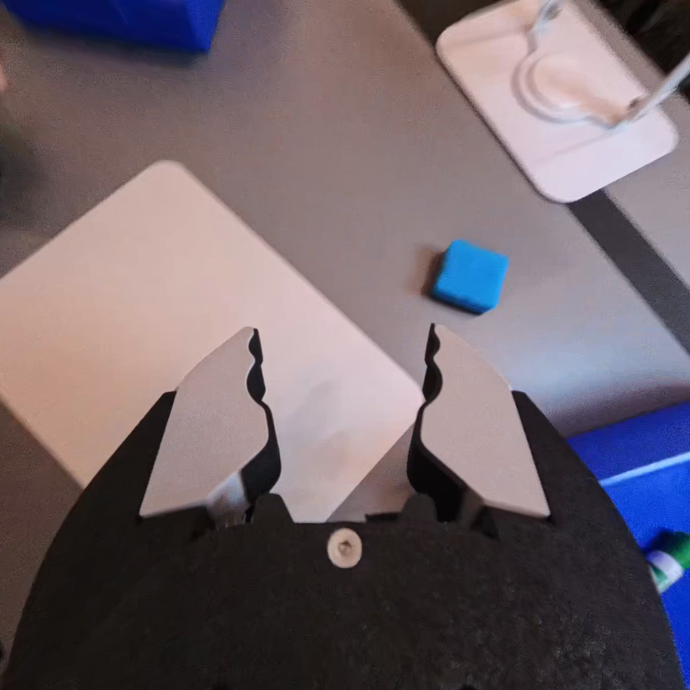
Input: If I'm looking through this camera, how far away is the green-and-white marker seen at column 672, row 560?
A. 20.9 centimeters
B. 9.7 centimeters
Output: A. 20.9 centimeters
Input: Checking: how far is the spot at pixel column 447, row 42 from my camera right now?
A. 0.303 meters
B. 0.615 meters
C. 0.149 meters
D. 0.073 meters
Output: A. 0.303 meters
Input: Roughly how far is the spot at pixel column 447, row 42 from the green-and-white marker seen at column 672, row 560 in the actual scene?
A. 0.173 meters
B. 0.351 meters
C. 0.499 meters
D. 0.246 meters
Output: C. 0.499 meters
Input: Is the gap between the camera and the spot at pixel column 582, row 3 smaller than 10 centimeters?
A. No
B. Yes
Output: A. No
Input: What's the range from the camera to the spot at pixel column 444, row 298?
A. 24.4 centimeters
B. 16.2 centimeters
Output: A. 24.4 centimeters
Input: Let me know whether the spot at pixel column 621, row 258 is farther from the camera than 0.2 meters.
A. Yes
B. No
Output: A. Yes
